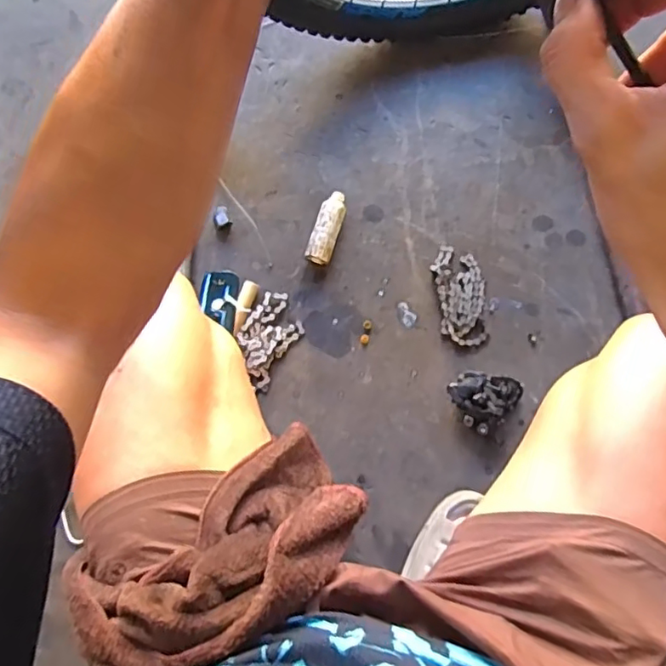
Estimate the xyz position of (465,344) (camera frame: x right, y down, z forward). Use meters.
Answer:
(0.205, 0.015, 0.864)

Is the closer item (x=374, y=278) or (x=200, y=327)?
(x=200, y=327)

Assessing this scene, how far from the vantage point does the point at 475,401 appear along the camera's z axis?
0.822 m

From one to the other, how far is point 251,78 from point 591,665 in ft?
2.925

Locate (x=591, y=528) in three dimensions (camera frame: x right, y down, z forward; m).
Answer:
(0.214, 0.160, 0.472)

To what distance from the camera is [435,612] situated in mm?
481

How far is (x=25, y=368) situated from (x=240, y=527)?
0.289 m

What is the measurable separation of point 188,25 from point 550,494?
0.471 meters

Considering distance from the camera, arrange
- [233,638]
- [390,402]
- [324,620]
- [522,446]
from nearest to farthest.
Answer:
[233,638] < [324,620] < [522,446] < [390,402]

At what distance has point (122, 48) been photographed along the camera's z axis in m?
0.248

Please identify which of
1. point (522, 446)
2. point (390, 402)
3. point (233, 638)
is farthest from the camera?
point (390, 402)

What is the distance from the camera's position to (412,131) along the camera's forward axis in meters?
0.928

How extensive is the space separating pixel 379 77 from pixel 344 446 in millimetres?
619

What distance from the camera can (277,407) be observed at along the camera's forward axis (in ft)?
2.806

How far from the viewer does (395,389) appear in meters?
0.862

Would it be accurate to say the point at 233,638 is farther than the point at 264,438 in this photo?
No

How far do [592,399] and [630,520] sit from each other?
10.7cm

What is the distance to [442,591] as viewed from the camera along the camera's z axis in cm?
50.1

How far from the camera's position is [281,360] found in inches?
34.07

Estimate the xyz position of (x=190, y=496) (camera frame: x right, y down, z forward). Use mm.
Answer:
(-124, 140, 509)

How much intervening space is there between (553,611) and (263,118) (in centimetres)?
79.9

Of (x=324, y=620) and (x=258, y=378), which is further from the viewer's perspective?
(x=258, y=378)

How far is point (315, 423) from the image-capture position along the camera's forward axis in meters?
0.852
